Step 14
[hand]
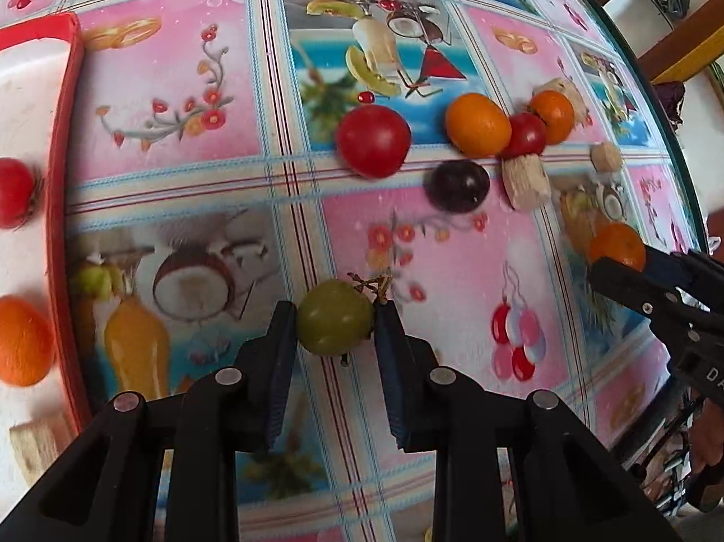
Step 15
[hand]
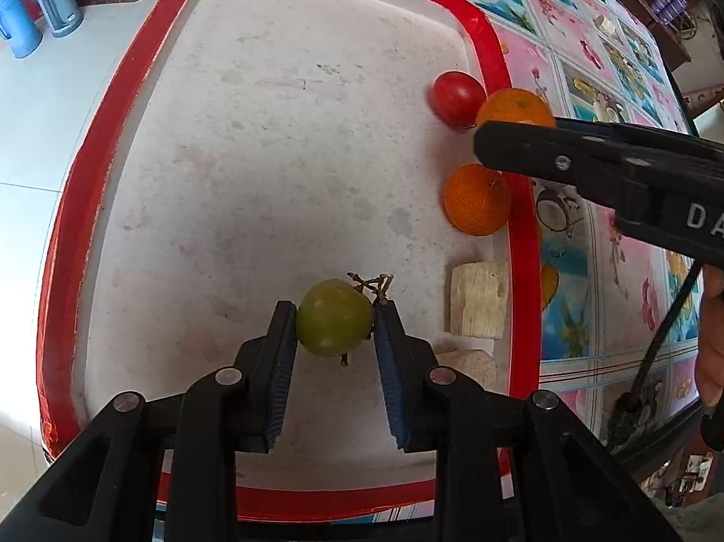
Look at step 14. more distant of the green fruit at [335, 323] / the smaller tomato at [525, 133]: the smaller tomato
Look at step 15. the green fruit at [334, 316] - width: 2.4 centimeters
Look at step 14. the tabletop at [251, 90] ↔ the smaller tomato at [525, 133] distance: 14.5 centimeters
